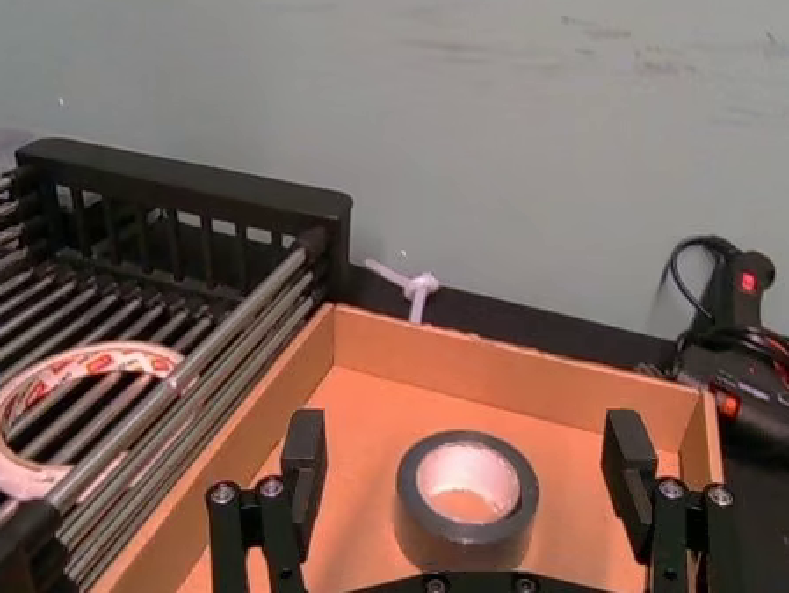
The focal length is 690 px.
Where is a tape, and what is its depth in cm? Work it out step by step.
Pixel: (466, 486)
Opposite edges: (398, 501), (536, 501)
Size in the image = 536 - 398 = 138 px
True size: about 5.6 cm
Distance = focal length * true size / size in the image = 690 * 5.6 / 138 = 28.0 cm
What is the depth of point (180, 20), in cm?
47.1
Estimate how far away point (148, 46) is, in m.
0.488
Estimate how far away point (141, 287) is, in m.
0.423
